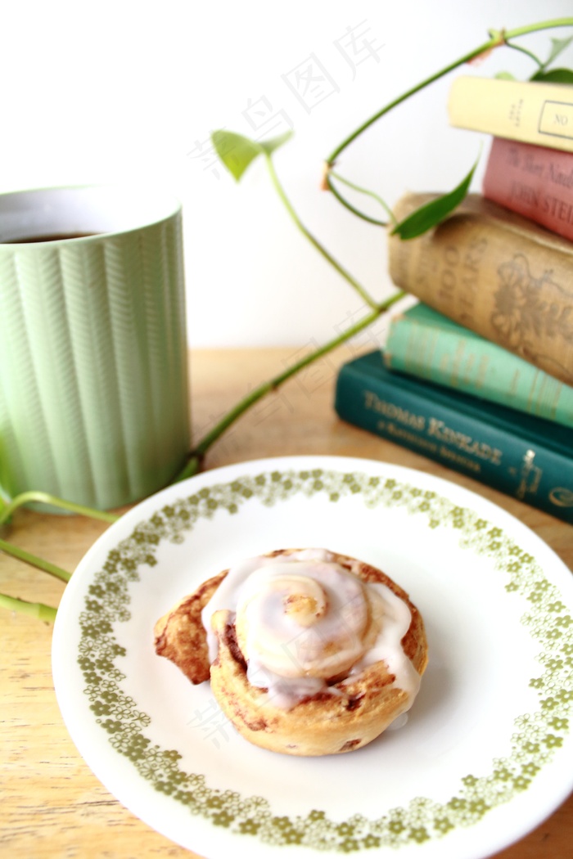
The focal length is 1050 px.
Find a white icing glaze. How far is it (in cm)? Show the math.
Position in the image: (310, 624)
Edges: (210, 599), (415, 669)
Span in pixels = √((415 - 210)² + (669 - 599)²) = 217 px
Real span ≈ 7.4 cm
Distance = focal length × real span / span in pixels = 1050 × 7.4 / 217 = 35.8 cm
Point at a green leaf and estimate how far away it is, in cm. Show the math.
Position in the image: (433, 211)
Edges: (399, 236), (476, 165)
Span in pixels = √((476 - 399)² + (236 - 165)²) = 105 px
Real span ≈ 4.8 cm
Distance = focal length × real span / span in pixels = 1050 × 4.8 / 105 = 48.0 cm
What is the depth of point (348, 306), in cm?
63.5
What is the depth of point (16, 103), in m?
0.533
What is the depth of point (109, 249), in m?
0.410
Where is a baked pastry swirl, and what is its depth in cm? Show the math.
Position in the image: (301, 649)
Edges: (157, 623), (422, 670)
Span in pixels = √((422 - 157)² + (670 - 623)²) = 269 px
Real span ≈ 9.2 cm
Distance = focal length × real span / span in pixels = 1050 × 9.2 / 269 = 35.9 cm
